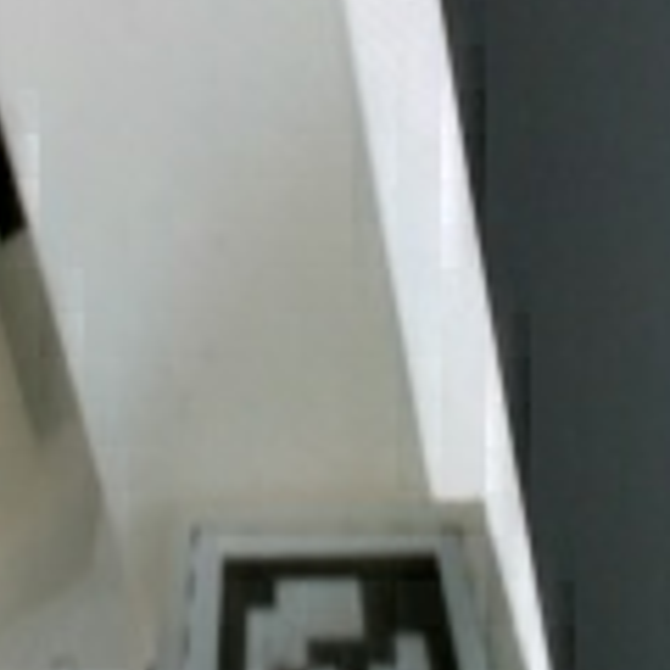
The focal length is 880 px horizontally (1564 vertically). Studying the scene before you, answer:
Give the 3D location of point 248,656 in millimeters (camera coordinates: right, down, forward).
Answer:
(-7, 14, 67)

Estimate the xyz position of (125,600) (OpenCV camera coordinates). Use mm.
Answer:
(-21, 15, 89)

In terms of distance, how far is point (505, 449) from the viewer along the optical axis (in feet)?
0.554

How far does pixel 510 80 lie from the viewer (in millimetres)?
187

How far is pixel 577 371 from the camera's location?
0.203 meters

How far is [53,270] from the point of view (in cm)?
8.0

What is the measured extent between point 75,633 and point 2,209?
0.342 feet

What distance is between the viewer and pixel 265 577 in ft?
0.238

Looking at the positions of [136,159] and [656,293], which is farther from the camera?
[656,293]

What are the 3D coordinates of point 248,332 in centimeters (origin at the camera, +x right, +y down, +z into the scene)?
(-0.8, 0.0, 8.4)

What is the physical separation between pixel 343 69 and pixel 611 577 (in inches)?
6.14

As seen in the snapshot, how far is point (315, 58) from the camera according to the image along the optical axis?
79mm

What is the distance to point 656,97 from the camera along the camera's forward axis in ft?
0.631

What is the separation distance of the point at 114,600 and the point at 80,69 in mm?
31

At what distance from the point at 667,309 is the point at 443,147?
7.5 cm

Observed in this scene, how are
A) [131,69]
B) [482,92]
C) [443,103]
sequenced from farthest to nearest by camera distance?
[482,92], [443,103], [131,69]

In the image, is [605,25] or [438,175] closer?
[438,175]

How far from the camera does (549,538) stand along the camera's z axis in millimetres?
210

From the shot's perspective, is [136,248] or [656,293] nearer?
[136,248]

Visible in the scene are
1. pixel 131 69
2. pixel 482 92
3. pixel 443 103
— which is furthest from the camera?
pixel 482 92

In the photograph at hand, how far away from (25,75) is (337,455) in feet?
0.118

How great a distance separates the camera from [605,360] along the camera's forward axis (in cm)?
20.3

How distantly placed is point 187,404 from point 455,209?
0.081 meters
